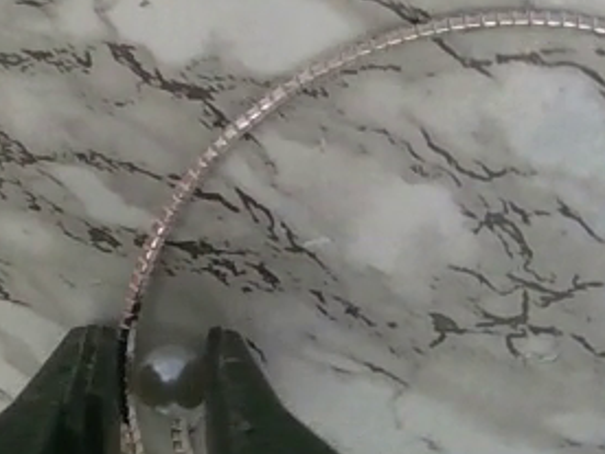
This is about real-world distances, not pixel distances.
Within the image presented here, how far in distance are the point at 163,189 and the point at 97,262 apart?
0.02m

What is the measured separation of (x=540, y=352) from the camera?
154mm

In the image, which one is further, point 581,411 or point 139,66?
point 581,411

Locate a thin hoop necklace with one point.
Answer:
(577,55)

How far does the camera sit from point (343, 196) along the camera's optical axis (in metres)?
0.14

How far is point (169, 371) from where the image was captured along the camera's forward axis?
5.93 inches

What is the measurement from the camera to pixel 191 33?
0.13 metres

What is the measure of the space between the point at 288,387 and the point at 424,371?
22 millimetres

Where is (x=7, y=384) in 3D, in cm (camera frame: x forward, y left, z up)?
(15.1, 4.8, -2.6)

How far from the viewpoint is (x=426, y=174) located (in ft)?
0.47

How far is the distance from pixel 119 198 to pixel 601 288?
0.245 feet

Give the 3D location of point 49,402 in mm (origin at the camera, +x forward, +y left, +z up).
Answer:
(104, 28, -20)

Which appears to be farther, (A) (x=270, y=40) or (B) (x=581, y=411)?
(B) (x=581, y=411)

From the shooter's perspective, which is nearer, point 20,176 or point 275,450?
point 275,450

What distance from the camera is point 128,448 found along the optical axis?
15.7cm

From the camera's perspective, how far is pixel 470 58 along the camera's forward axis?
13.7 cm

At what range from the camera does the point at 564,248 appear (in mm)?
148

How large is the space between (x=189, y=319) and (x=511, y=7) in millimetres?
66
